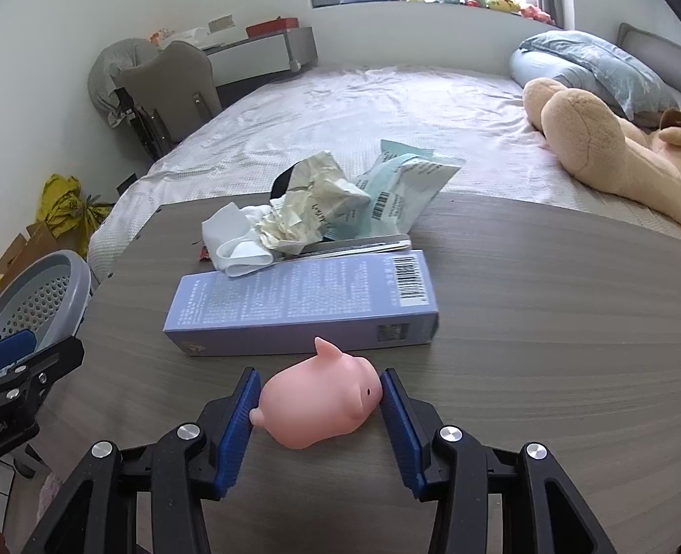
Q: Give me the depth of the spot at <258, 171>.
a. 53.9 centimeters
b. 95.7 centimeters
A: a
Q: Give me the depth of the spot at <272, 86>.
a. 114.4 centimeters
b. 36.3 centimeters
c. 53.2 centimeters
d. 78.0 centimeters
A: a
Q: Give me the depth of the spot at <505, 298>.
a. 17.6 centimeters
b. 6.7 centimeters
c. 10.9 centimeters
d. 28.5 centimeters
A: a
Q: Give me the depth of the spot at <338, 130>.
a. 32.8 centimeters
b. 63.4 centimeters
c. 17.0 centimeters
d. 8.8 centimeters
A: b
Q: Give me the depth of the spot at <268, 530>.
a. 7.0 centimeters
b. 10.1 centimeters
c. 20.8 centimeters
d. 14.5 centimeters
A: b
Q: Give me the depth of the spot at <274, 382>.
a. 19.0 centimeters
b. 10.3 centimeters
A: b
